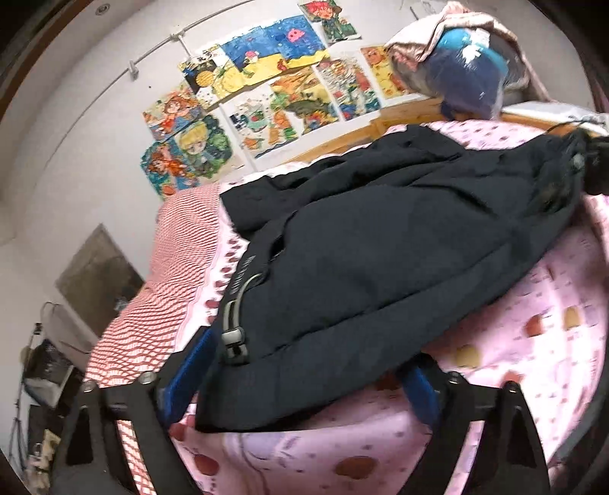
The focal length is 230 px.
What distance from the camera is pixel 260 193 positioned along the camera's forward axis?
477 millimetres

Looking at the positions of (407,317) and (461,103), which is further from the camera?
(461,103)

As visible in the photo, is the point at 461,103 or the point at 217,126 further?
the point at 217,126

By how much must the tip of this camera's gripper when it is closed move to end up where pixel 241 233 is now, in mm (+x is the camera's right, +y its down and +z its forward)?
(-105, -83, 272)

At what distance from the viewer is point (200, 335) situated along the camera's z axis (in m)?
0.099

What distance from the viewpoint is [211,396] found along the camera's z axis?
9.8cm

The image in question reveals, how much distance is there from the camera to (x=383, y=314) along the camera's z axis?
0.092 m

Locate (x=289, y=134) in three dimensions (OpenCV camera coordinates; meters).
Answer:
(-0.059, -0.634, 1.063)

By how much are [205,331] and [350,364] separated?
69 millimetres

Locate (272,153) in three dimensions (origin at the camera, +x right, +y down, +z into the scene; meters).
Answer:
(-0.146, -0.543, 1.093)

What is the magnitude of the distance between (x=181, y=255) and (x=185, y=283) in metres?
0.108

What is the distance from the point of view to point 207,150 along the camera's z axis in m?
1.019

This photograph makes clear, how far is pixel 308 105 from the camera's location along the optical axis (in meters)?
1.005

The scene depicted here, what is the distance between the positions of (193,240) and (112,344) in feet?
0.824

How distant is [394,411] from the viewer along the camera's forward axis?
0.080 m

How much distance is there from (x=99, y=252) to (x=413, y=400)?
165.9cm

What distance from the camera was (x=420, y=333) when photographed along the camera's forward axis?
0.253 ft

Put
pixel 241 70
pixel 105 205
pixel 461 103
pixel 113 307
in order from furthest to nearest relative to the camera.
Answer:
pixel 113 307
pixel 105 205
pixel 241 70
pixel 461 103

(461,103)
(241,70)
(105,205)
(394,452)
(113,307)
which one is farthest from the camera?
(113,307)

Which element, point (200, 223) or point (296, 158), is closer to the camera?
point (200, 223)

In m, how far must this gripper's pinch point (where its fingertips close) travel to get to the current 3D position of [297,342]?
0.028

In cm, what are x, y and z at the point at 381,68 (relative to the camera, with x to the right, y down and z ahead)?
(45.3, -108.6, 93.2)

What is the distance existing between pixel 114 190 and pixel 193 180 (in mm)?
512

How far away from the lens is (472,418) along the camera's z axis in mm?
42

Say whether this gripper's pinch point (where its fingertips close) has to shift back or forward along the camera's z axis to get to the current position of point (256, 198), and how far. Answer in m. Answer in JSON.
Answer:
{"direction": "forward", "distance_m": 0.333}

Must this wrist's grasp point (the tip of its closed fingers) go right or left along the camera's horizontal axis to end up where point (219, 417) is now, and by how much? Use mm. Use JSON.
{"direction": "left", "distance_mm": 39}

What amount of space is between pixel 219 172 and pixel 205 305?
1049 mm
